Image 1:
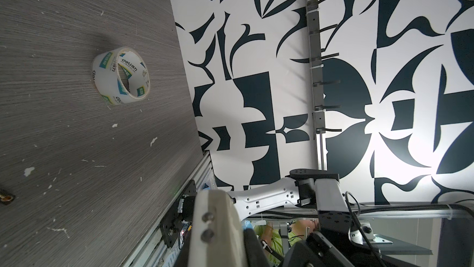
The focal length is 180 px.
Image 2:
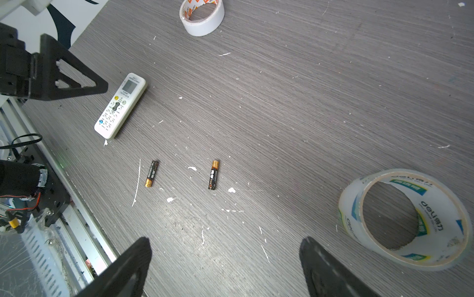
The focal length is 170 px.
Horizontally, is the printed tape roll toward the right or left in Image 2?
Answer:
Right.
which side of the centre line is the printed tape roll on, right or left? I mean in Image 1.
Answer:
Left.
